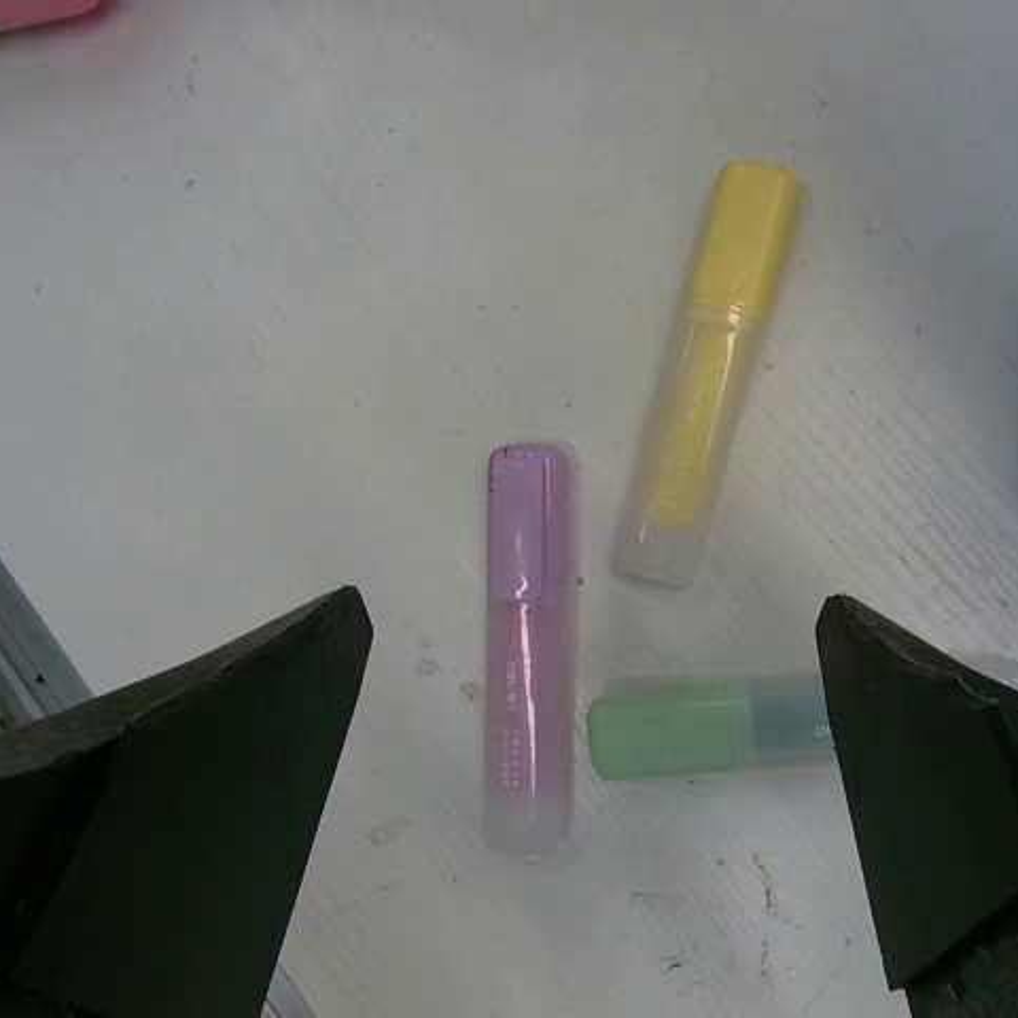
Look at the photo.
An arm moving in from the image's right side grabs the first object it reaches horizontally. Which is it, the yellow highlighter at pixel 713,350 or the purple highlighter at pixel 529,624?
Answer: The yellow highlighter
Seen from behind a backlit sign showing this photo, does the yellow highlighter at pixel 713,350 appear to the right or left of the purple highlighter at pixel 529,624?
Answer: Left
